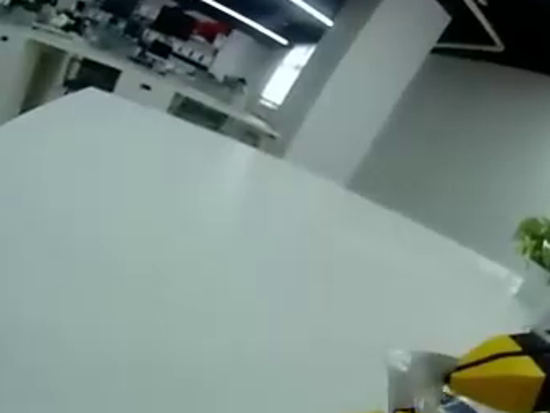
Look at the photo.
Input: Give me the range from the camera to point (107, 143). Answer in m.
Output: 0.39 metres
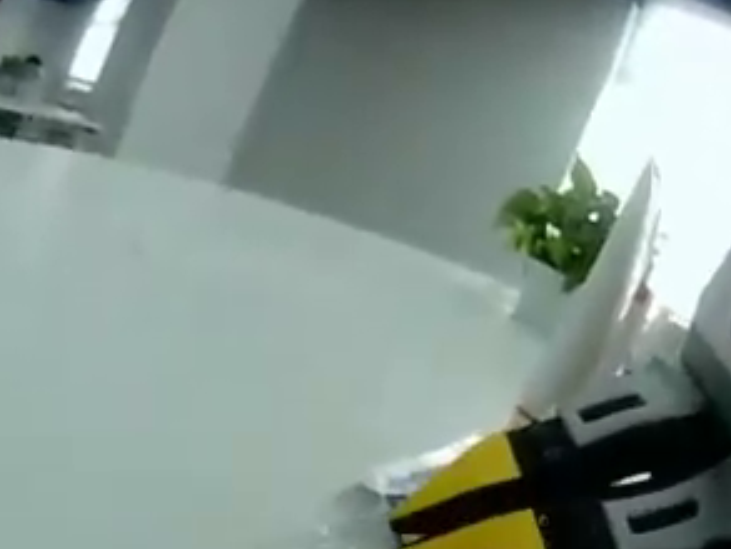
Input: Give me the range from the camera to point (717, 228). Answer in m.
Output: 2.08 metres
